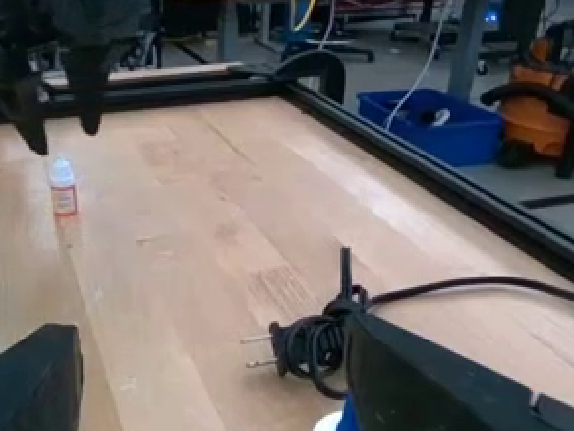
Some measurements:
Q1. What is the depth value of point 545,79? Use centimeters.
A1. 259.3

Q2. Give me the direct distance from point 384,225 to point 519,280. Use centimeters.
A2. 10.0

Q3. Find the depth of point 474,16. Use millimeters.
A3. 2944

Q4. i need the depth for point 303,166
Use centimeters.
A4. 58.5

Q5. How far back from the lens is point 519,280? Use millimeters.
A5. 428

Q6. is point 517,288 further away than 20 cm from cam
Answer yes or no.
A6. Yes.

